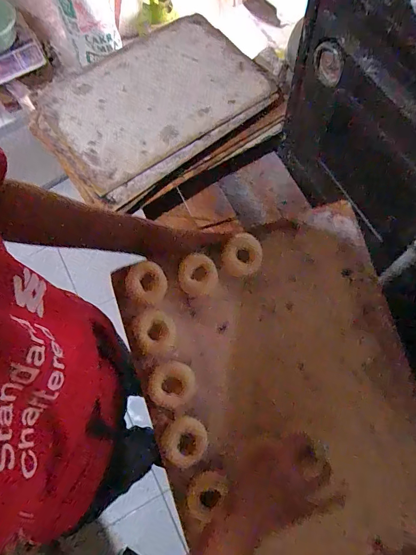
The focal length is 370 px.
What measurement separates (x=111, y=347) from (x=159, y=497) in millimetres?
240

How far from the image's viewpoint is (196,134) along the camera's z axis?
106.6 centimetres

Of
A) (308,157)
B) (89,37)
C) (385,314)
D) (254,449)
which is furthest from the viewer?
(89,37)

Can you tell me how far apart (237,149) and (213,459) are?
84.2cm

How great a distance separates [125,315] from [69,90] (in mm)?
848

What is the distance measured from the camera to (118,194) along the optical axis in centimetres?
101.7

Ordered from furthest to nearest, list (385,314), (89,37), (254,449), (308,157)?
1. (89,37)
2. (308,157)
3. (385,314)
4. (254,449)

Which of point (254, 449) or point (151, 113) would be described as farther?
point (151, 113)

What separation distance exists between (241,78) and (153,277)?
2.569 ft

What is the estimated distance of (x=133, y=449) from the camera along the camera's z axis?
57.6 cm

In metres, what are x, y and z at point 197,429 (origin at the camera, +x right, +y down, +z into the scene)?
(-0.017, 0.239, 0.578)

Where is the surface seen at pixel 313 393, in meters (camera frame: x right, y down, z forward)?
(0.172, 0.188, 0.598)

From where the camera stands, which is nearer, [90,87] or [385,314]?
[385,314]

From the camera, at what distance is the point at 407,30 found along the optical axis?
1.947 feet

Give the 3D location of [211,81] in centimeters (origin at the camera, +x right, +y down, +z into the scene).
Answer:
(1.0, -59.0, 110.8)

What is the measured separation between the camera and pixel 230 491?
55.8 cm

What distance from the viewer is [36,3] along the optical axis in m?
1.764

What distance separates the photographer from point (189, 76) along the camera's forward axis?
1108 mm

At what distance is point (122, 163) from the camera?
3.376 ft

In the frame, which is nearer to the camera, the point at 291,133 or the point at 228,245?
the point at 228,245

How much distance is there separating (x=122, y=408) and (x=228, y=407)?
0.553ft

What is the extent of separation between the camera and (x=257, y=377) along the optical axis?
1.954ft

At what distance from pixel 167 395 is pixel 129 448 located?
0.101 m
